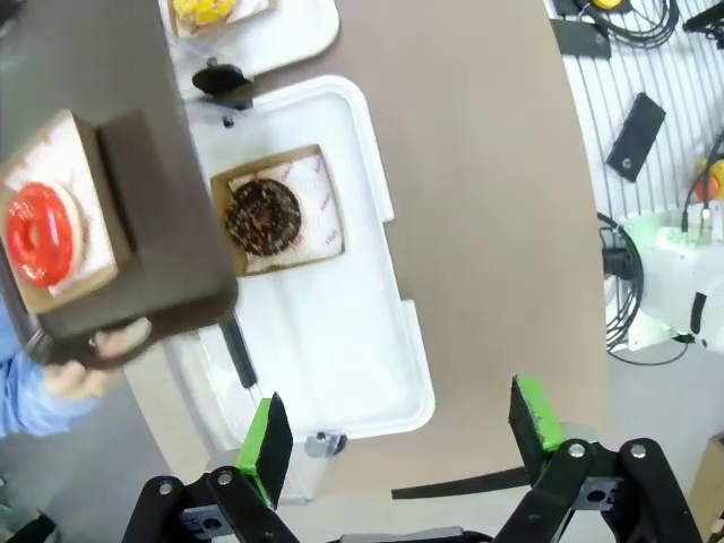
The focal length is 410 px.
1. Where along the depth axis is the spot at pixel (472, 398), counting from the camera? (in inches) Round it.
Roughly 21 in.
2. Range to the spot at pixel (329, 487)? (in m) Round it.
Roughly 0.56 m.
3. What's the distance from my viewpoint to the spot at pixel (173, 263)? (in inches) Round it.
Roughly 11 in.
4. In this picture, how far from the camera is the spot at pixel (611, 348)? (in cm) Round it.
Roughly 59 cm.
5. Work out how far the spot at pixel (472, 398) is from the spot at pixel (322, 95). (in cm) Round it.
Roughly 43 cm.
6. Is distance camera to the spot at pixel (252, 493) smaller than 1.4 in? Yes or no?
No.
